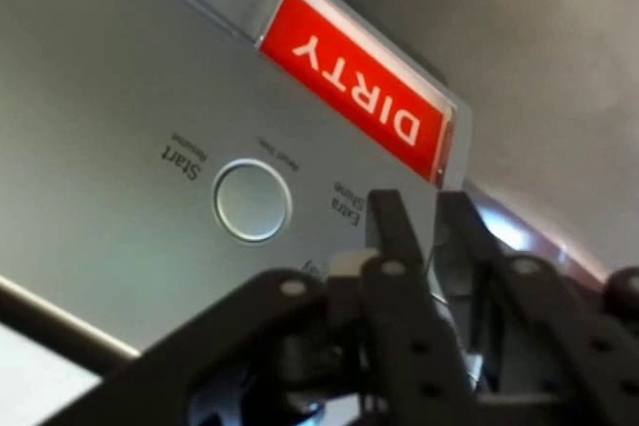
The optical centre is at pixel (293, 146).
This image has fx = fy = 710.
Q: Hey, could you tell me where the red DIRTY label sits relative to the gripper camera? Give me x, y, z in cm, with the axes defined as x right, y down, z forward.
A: (2.1, -2.3, 24.0)
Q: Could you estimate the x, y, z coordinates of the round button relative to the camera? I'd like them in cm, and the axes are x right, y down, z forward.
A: (-1.1, 1.4, 18.7)
